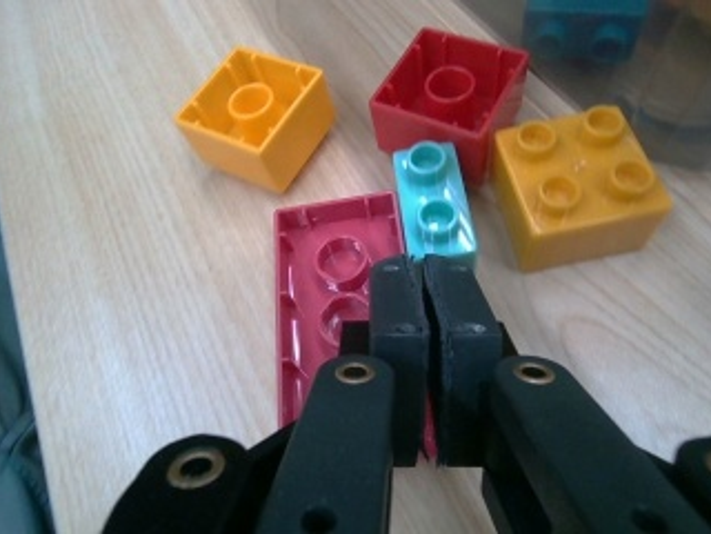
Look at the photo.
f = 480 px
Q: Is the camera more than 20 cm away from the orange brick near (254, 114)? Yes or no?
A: no
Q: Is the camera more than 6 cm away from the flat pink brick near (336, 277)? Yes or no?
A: yes
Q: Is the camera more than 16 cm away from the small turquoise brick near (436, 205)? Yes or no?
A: no
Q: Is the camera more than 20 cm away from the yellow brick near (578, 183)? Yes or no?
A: no
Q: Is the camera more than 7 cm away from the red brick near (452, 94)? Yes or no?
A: yes
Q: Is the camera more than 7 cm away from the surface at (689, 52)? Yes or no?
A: yes
